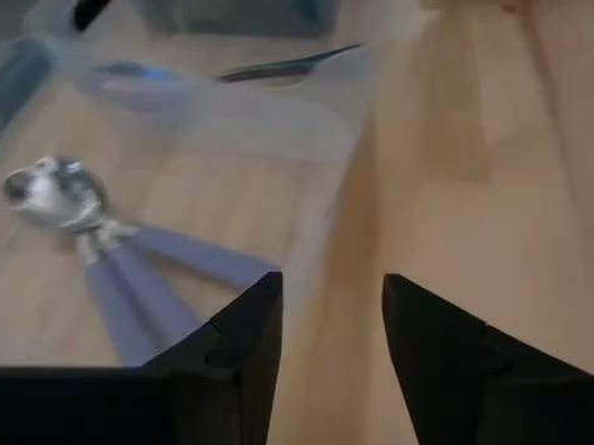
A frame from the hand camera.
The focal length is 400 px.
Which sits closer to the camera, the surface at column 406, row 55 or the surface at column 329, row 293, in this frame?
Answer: The surface at column 329, row 293.
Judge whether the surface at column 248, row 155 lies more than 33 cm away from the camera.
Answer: No.
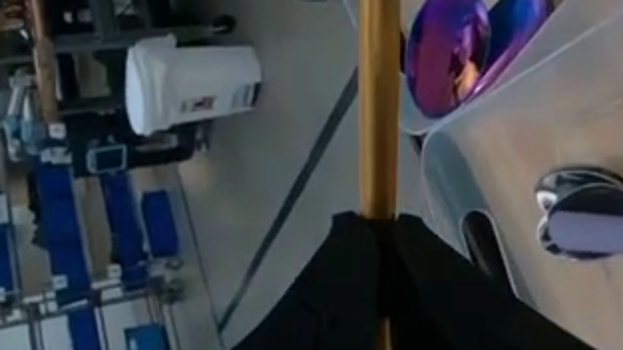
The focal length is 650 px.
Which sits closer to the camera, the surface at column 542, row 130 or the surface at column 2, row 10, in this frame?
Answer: The surface at column 542, row 130.
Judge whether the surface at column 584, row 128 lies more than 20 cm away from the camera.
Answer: Yes.
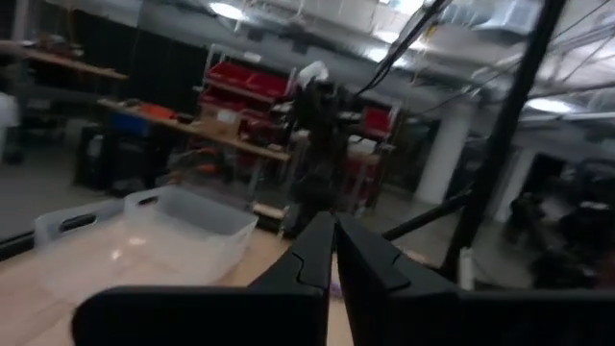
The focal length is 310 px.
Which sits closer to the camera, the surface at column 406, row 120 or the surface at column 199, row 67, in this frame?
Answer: The surface at column 199, row 67.
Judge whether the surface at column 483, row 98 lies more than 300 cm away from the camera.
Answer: Yes.
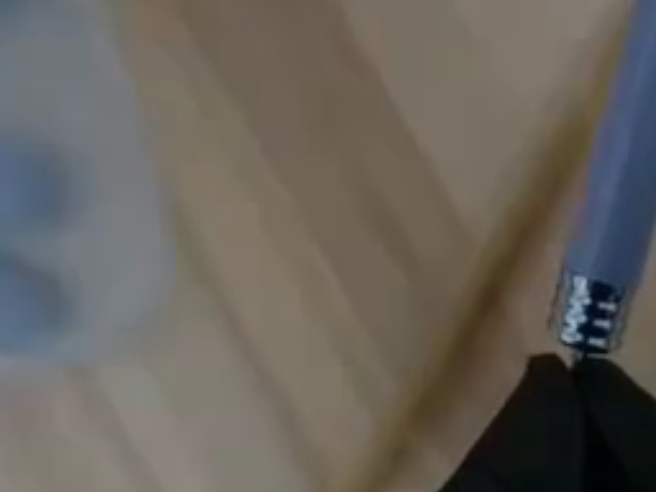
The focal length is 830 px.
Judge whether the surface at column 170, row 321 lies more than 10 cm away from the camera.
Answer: Yes.
